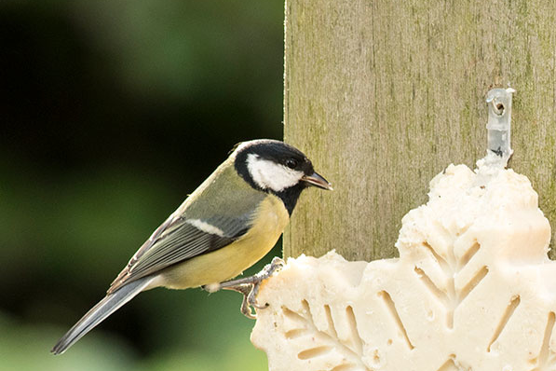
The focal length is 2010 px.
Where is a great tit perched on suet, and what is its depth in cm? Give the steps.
Position in the image: (214, 227)
Opposite edges: (55, 353), (306, 158)
Span in pixels = sqrt((306 - 55)^2 + (353 - 158)^2) = 318 px
Physical span: about 14.0 cm
Depth = focal length * physical span / span in pixels = 2010 * 14.0 / 318 = 88.5 cm
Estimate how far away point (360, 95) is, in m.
0.698
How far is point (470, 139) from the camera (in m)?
0.676
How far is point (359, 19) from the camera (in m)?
0.697
